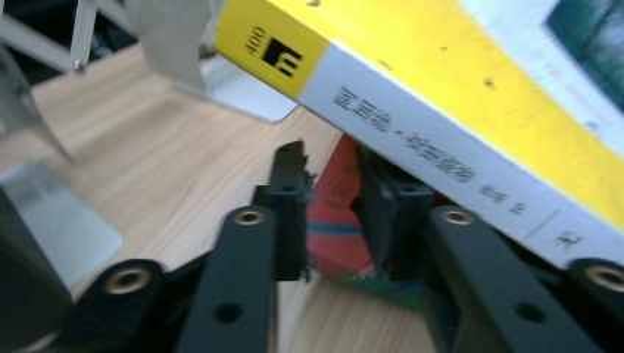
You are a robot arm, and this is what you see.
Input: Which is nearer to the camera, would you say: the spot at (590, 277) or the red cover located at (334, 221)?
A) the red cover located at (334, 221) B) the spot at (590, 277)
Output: B
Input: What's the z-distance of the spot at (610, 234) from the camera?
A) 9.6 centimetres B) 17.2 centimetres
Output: A
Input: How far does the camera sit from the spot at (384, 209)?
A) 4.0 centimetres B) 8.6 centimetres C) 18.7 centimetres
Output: B
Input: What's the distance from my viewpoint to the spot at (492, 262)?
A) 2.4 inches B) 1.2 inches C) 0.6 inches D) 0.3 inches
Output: A
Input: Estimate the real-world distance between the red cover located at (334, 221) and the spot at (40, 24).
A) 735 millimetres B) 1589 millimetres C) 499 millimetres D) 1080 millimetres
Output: B
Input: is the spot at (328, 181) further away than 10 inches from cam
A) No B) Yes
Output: A
